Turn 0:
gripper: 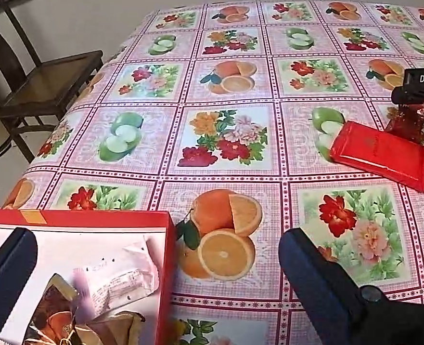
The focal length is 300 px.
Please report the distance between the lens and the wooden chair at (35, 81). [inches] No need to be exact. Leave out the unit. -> 45
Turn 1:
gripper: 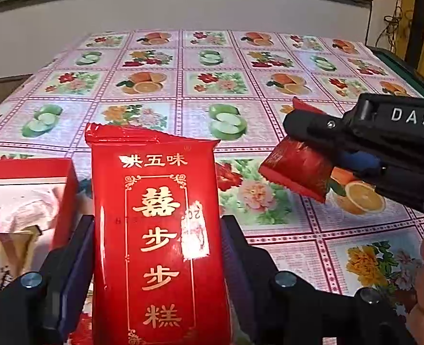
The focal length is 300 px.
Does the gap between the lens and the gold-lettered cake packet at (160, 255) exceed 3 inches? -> yes
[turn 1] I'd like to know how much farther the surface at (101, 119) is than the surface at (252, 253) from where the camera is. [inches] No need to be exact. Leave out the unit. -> 11
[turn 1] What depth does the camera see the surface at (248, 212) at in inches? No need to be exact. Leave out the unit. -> 10
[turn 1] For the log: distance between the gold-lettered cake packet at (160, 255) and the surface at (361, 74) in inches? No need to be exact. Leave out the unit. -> 24
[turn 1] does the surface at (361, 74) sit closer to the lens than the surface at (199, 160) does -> no
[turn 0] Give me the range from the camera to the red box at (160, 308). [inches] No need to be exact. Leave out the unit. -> 7
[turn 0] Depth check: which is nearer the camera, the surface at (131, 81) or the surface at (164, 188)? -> surface at (164, 188)
